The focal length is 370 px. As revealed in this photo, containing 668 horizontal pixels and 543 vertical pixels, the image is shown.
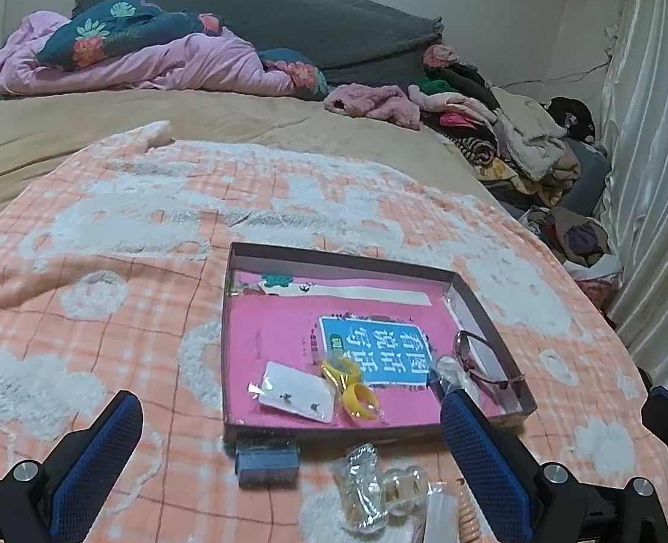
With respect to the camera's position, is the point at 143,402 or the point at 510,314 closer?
the point at 143,402

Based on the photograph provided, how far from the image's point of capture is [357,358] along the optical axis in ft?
1.155

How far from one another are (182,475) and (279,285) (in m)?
0.240

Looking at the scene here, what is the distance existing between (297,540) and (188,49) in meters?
1.529

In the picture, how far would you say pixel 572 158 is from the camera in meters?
1.612

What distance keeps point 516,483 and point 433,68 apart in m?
2.115

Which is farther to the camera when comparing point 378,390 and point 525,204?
point 525,204

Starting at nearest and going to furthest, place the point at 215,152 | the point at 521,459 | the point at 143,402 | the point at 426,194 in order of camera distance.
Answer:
the point at 521,459 < the point at 143,402 < the point at 215,152 < the point at 426,194

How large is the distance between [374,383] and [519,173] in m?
1.711

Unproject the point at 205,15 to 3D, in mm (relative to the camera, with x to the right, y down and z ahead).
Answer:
(-579, -1285, 1412)

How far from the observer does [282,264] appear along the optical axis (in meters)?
0.423

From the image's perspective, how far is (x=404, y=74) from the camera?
1.874 meters

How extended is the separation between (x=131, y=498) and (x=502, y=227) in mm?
847

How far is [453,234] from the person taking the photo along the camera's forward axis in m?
0.693

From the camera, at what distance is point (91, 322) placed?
0.293 metres

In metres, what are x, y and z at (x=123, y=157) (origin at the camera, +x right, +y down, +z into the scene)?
(-0.386, -0.223, 0.583)

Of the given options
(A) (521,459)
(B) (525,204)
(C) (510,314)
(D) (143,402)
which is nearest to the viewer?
(A) (521,459)

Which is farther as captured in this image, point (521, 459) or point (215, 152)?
point (215, 152)

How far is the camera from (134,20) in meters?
1.044

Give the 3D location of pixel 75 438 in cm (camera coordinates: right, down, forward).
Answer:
(-6.4, 4.2, 6.8)

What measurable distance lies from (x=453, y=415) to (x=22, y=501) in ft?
0.380

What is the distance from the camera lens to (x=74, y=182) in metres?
0.480

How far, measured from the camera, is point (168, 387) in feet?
0.882
